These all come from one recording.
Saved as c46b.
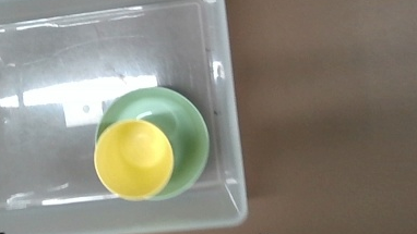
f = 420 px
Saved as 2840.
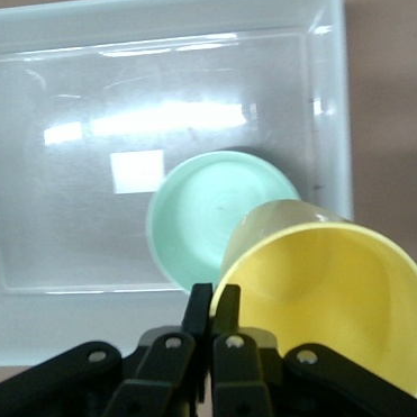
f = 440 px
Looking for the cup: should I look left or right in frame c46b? left
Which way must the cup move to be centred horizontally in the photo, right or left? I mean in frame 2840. left
